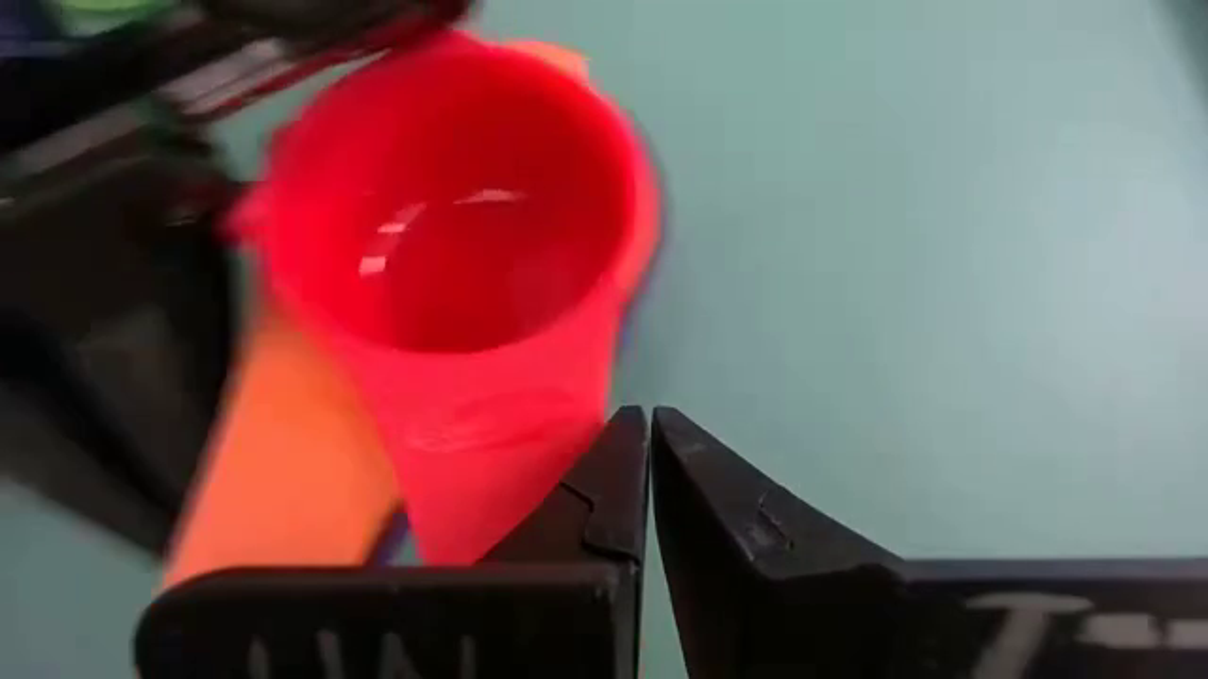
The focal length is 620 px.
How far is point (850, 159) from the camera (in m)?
0.193
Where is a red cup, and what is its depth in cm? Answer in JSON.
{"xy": [450, 210], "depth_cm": 13.1}
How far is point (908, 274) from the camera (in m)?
0.177
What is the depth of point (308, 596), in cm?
3.5
